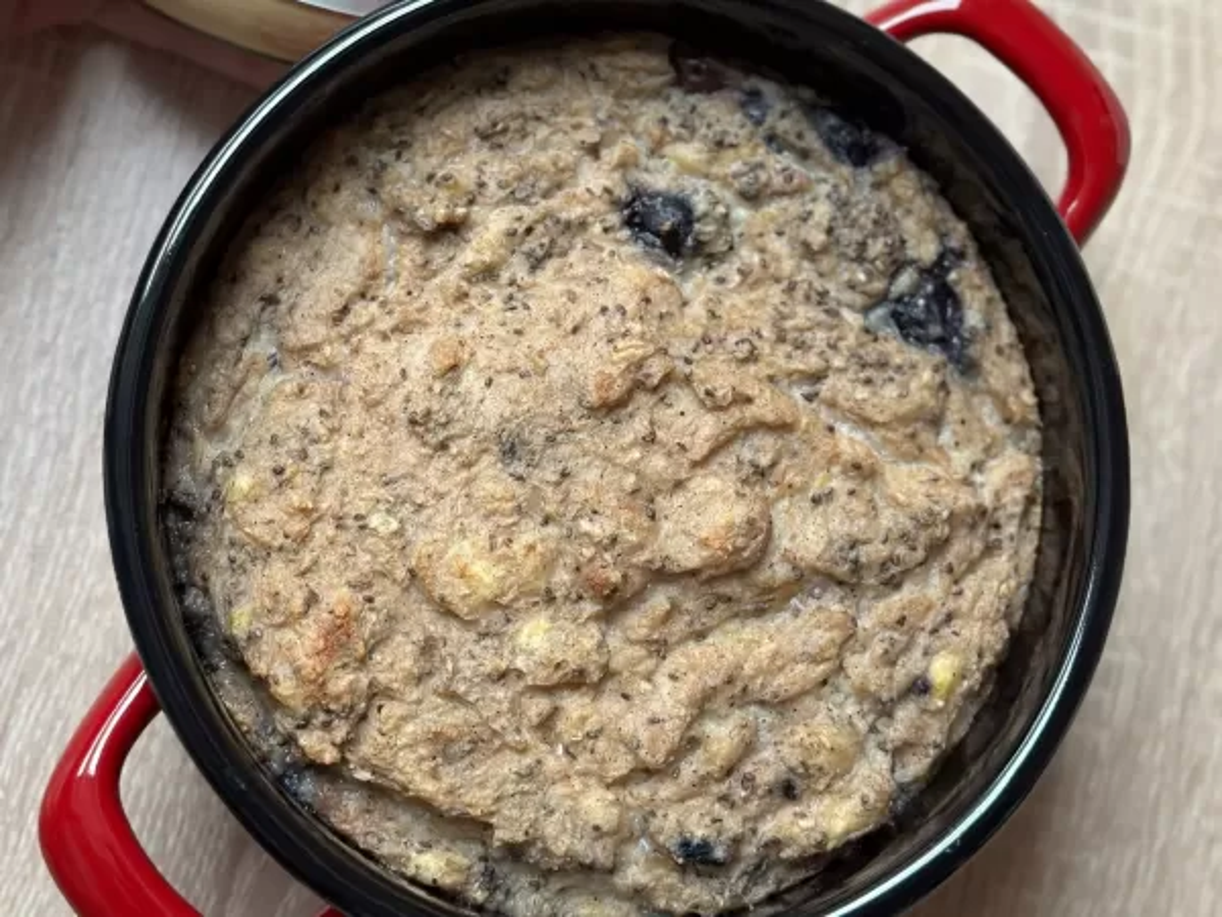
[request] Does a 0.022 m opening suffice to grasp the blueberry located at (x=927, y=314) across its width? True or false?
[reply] true
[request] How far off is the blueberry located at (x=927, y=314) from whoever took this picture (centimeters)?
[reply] Roughly 24.7 cm from the viewpoint.
